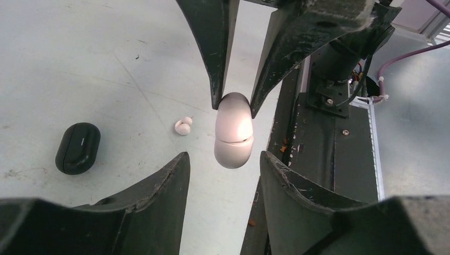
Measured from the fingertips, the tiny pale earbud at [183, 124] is 17 centimetres away.
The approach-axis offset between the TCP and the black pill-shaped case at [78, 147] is 7 centimetres.
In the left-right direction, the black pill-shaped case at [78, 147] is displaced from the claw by 16 centimetres to the left.
